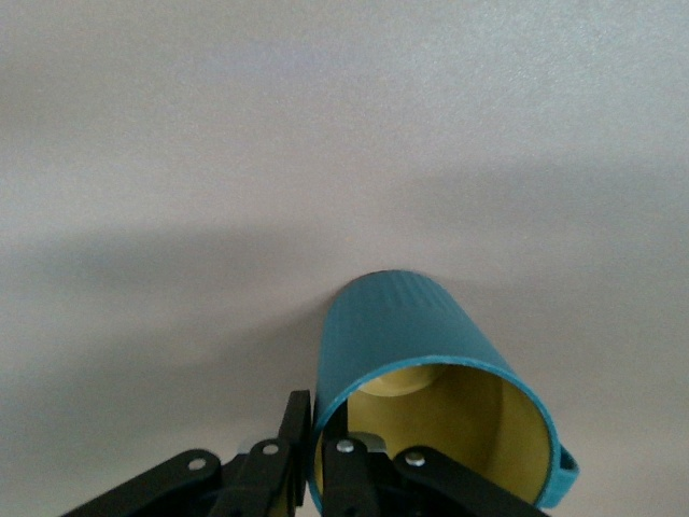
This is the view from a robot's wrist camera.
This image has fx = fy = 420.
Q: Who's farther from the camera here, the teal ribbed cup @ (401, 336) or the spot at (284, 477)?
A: teal ribbed cup @ (401, 336)
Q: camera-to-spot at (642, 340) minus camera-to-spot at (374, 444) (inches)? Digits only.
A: 3.8
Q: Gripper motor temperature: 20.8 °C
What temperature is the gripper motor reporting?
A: 20.8 °C
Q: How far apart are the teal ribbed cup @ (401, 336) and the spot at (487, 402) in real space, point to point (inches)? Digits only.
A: 2.8
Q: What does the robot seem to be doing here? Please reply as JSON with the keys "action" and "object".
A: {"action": "grasping", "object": "cup"}
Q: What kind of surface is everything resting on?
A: A plain, light grey surface
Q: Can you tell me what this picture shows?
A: A blue cup with a yellow inside lies on its side on a plain pale surface, with black gripper fingers at its rim.
